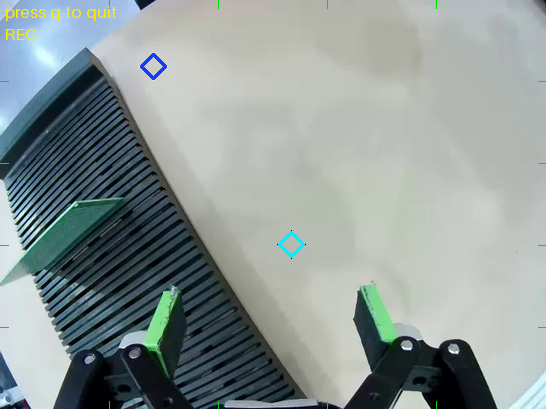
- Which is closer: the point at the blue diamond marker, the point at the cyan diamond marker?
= point at the cyan diamond marker
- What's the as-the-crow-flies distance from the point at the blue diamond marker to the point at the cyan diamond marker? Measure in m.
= 0.230
